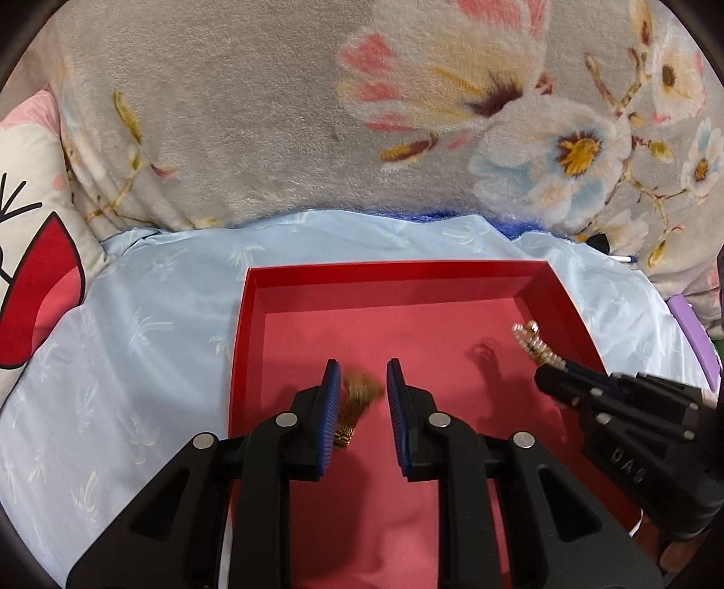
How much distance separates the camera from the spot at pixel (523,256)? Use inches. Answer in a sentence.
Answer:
From where the picture was taken, the spot at pixel (523,256) is about 9.7 inches away.
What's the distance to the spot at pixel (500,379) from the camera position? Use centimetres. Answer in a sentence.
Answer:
The z-distance from the camera to the spot at pixel (500,379) is 18.5 centimetres.
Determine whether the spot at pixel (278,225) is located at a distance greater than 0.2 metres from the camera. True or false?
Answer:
true
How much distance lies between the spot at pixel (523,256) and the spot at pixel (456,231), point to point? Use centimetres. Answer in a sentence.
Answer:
Measured point to point, the spot at pixel (523,256) and the spot at pixel (456,231) are 7.5 centimetres apart.
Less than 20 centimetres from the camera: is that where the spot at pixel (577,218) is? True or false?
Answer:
false
